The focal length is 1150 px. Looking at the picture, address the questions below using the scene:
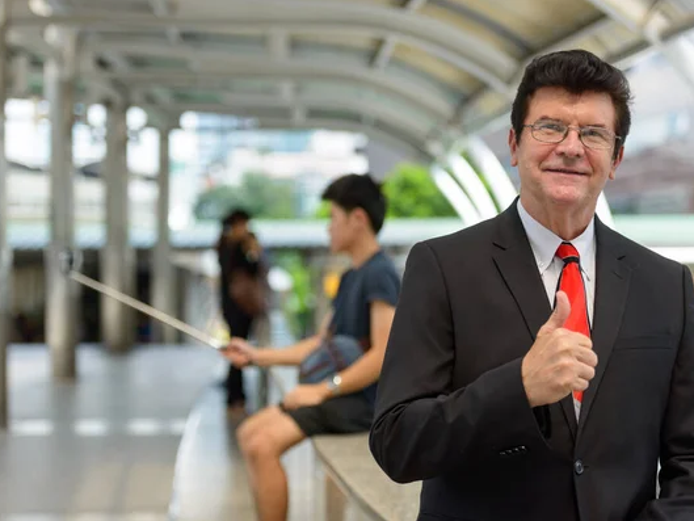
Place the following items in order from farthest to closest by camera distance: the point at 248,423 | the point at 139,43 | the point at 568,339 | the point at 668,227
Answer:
the point at 668,227 → the point at 139,43 → the point at 248,423 → the point at 568,339

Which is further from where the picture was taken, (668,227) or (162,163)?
(668,227)

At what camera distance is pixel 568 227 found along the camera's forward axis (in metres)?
1.85

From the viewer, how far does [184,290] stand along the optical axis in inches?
1273

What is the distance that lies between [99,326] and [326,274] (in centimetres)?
660

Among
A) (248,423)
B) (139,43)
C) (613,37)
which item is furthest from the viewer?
(139,43)

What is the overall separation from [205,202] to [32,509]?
5650 cm

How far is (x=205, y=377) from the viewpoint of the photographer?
43.4 ft

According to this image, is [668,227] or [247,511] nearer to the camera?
[247,511]

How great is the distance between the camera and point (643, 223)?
139ft

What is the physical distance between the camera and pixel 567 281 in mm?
1803

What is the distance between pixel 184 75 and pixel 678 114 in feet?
174

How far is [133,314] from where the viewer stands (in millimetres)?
18345

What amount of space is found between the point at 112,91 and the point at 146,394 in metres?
5.68

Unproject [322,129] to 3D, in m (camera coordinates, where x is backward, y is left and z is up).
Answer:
(-19.97, 0.43, 2.28)

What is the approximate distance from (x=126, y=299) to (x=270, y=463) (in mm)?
1039

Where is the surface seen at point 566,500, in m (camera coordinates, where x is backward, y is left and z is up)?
(-1.77, -0.34, -0.37)

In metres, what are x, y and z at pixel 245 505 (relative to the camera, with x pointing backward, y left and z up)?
(-6.35, 0.56, -1.36)

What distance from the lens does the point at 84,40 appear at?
42.4ft

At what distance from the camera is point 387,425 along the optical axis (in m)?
1.79

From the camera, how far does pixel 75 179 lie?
1284 cm

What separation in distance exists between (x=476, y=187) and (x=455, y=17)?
9237 millimetres

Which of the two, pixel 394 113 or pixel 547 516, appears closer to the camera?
pixel 547 516
